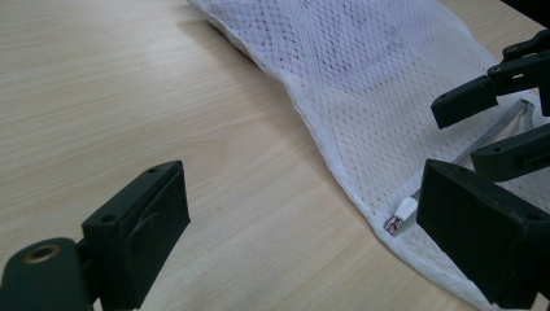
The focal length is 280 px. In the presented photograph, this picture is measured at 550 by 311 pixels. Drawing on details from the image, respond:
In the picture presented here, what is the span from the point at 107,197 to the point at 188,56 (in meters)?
0.142

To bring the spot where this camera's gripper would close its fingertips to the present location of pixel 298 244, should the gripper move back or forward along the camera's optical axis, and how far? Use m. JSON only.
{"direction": "forward", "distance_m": 0.065}

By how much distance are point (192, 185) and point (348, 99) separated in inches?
5.77

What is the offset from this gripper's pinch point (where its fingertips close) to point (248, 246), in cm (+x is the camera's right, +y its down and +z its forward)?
(-2.6, 4.8, 5.9)

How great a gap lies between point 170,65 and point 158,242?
199 mm

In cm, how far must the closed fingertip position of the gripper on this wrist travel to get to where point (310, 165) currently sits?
10.0

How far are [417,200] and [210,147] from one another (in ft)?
0.514

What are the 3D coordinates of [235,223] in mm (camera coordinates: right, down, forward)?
(-25, 43, 178)

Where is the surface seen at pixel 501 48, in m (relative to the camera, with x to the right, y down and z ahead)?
(0.317, -0.150, 0.391)

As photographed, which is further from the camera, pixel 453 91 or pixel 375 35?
pixel 375 35

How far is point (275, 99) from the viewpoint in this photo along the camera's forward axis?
243mm

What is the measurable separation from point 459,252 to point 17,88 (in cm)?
27.7

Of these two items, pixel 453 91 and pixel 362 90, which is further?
pixel 362 90

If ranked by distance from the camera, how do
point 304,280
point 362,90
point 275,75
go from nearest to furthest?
point 304,280
point 275,75
point 362,90

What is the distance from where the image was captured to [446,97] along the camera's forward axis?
210 mm

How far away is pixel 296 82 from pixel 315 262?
12.7cm

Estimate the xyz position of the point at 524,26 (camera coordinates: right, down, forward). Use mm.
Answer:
(401, -208, 450)

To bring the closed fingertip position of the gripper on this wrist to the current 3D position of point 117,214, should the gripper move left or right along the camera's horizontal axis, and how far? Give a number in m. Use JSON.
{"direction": "left", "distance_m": 0.046}

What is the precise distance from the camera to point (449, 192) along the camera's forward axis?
0.268 feet

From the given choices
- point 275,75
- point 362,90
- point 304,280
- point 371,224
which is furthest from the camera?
point 362,90

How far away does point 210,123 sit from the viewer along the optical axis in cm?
21.6

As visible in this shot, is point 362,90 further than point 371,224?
Yes

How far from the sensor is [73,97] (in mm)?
205

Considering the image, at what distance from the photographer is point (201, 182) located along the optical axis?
0.189m

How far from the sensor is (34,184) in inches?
6.59

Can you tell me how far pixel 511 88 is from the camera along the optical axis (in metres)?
0.199

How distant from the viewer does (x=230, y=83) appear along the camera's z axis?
0.243 meters
